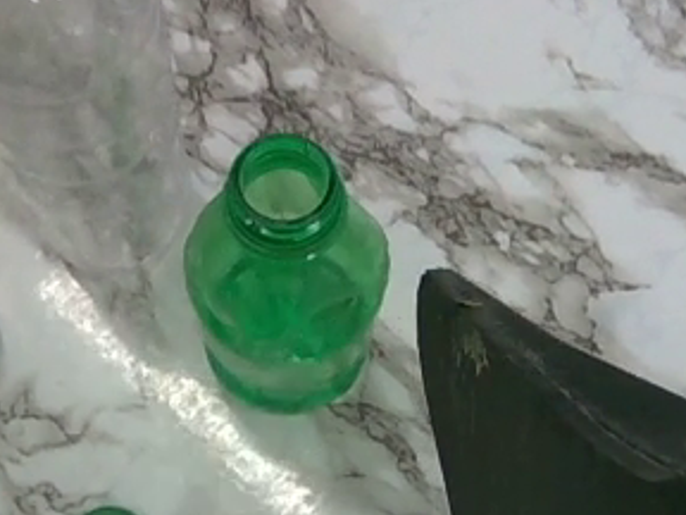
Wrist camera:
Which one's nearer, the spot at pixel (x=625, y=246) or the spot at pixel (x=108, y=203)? spot at pixel (x=108, y=203)
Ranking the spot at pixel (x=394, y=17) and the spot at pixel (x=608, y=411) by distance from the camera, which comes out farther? spot at pixel (x=394, y=17)
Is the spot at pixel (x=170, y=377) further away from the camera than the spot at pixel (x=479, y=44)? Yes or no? no
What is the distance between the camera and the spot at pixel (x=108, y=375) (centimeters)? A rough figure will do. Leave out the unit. 37
